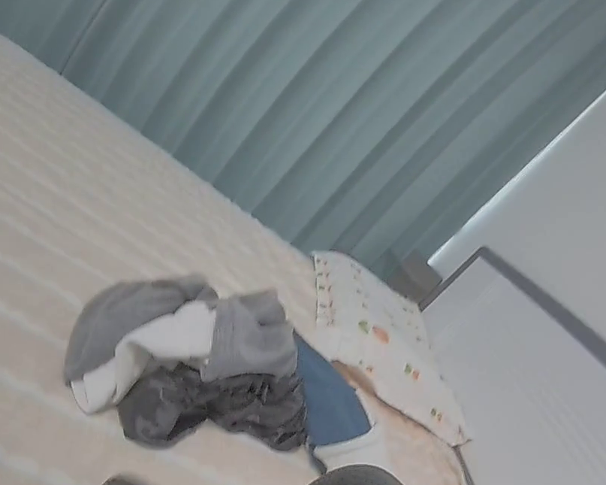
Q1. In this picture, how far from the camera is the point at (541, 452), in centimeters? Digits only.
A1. 60.9

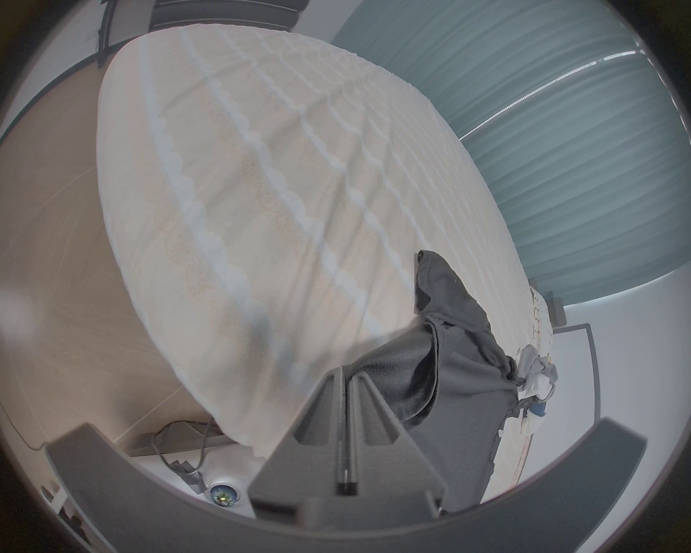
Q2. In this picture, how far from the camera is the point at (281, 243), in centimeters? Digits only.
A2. 13.7

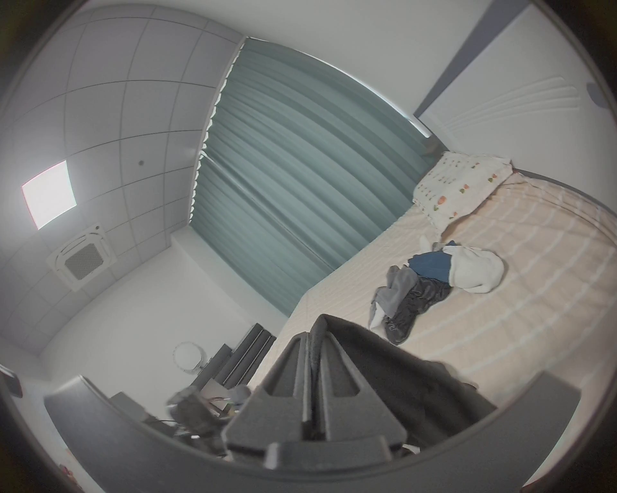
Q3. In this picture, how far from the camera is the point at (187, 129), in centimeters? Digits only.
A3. 156.8

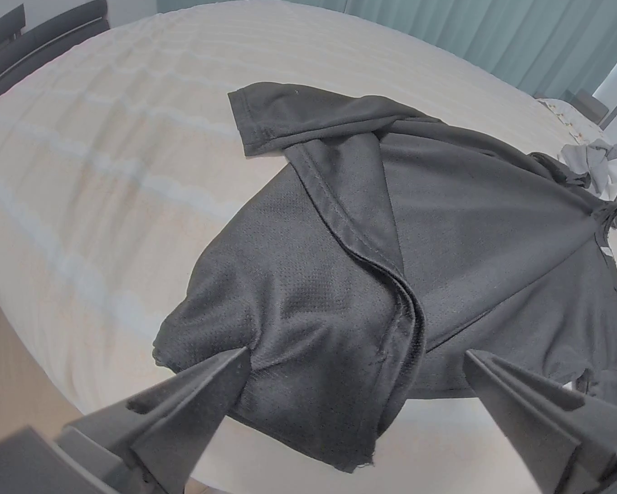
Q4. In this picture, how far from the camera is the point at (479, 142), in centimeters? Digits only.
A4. 20.1

